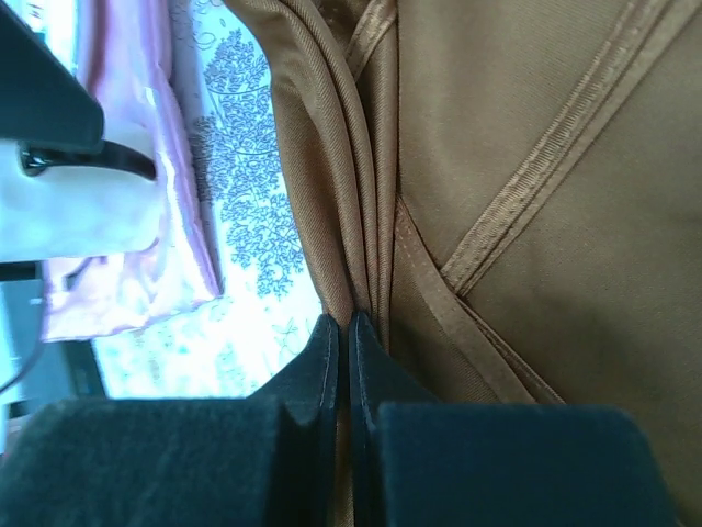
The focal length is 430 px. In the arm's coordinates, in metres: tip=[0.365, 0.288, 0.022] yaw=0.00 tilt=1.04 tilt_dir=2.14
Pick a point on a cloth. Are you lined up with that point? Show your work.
Cloth: pixel (490, 158)
Where the gripper would land if lowered vertically: (353, 322)
Error right in the image ≈ 0.049 m
Error up in the image ≈ 0.051 m
Image right, in the arm's axes = (cos(yaw), sin(yaw)) = (cos(0.00), sin(0.00)) = (1.000, 0.000)
Image up, in the arm's axes = (-sin(yaw), cos(yaw)) = (0.000, 1.000)
Move = error right × image right + error up × image up = 0.049 × (1.000, 0.000) + 0.051 × (0.000, 1.000) = (0.049, 0.051) m
New position = tip + move = (0.365, 0.288) + (0.049, 0.051) = (0.414, 0.339) m
Distance to move = √(0.049² + 0.051²) = 0.071 m
Lined up (within 0.02 m)? 0.071 ≥ 0.02, so no
